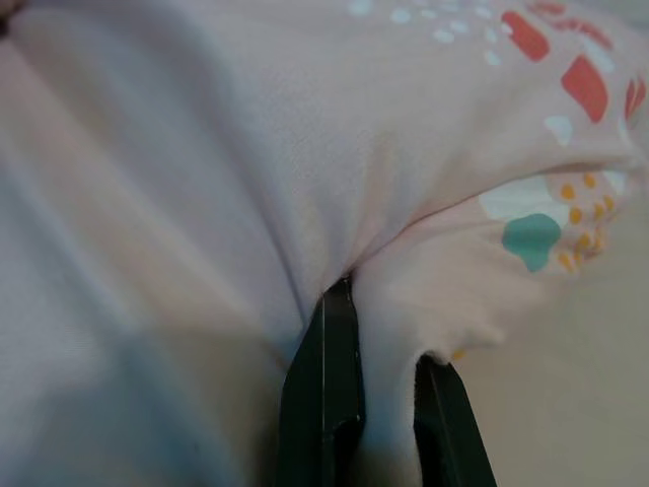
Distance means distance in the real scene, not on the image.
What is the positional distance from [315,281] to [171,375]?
0.114 ft

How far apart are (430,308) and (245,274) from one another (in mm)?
41

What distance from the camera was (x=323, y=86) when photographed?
0.297 ft

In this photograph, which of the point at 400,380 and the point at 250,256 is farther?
the point at 250,256

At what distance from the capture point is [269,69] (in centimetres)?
8.7

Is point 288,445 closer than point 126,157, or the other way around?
point 288,445

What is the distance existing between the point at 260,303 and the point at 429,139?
0.189 feet

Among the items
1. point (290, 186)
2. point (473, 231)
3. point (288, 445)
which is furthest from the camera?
point (473, 231)

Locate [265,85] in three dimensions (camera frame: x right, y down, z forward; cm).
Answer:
(-1.1, -3.2, 8.6)

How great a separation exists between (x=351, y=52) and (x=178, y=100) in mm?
43

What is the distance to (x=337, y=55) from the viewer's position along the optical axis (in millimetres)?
97

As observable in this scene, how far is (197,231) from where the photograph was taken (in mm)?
96

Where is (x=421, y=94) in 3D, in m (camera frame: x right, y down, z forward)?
(0.026, -0.038, 0.107)

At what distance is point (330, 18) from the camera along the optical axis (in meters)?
0.101

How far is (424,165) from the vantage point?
3.86 inches

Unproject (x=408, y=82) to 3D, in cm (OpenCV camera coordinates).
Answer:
(2.3, -4.1, 10.6)

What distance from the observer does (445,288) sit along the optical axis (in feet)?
0.296

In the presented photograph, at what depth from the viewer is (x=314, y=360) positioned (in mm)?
69

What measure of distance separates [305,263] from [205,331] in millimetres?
26

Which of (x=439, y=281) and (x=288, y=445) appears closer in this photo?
(x=288, y=445)

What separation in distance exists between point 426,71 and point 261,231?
2.54 inches

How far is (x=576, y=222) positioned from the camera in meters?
0.127

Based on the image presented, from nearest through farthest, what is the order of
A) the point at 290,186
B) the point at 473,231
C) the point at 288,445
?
the point at 288,445 < the point at 290,186 < the point at 473,231
